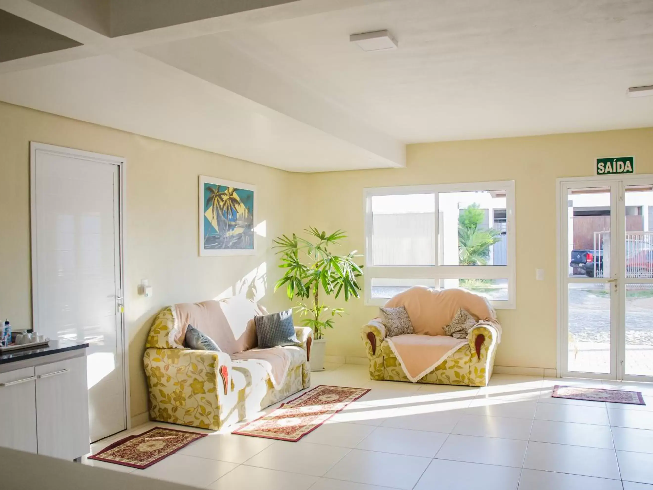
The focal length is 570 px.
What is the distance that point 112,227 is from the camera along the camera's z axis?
4592 mm

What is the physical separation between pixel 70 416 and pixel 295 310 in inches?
157

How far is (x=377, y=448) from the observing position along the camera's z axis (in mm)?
4142

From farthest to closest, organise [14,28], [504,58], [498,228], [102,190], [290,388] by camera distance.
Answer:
[498,228], [290,388], [102,190], [504,58], [14,28]

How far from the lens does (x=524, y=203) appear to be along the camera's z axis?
6416 millimetres

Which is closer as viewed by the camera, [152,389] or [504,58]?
[504,58]

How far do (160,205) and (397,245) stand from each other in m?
3.10

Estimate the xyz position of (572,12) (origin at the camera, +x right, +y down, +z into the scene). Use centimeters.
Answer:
(128, -120, 297)

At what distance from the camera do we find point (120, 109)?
3.93 m

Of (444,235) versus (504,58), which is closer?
(504,58)

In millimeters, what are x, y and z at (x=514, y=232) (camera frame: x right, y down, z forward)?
(2123, -146, 6468)

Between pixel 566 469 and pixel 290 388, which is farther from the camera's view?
pixel 290 388

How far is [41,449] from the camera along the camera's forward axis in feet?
10.9

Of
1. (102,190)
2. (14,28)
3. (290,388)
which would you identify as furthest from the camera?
(290,388)

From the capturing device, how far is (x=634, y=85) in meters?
4.38

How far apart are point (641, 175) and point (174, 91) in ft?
16.1

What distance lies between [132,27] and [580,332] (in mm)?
5523

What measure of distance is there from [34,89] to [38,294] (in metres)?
1.39

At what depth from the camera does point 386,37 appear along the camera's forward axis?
323 cm

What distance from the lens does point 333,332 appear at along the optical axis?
23.9 ft

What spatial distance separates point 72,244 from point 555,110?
4211mm

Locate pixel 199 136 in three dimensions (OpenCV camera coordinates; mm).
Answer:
(-1092, -932, 4970)

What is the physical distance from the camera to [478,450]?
4.04 m
